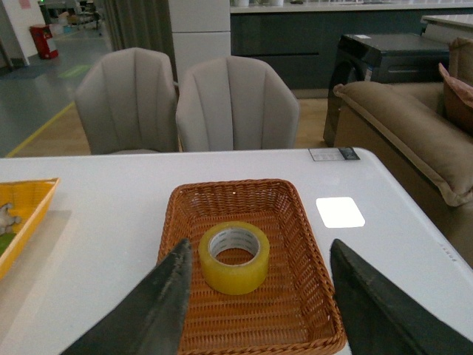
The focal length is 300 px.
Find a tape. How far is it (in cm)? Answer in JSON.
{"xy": [242, 279], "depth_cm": 42.7}
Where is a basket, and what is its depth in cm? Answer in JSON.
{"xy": [290, 316], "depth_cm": 42.1}
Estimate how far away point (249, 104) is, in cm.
116.6
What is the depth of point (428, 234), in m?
0.583
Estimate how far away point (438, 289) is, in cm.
47.8
